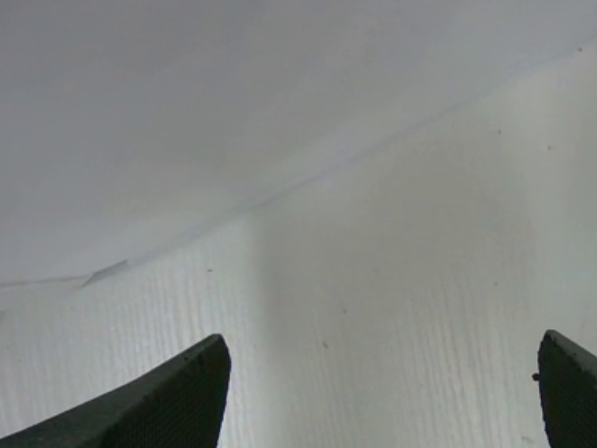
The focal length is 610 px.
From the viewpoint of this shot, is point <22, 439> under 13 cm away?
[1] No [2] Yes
2
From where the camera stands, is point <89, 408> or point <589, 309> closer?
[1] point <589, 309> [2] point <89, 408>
2
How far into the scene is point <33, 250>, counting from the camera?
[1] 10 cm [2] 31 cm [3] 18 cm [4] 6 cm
2
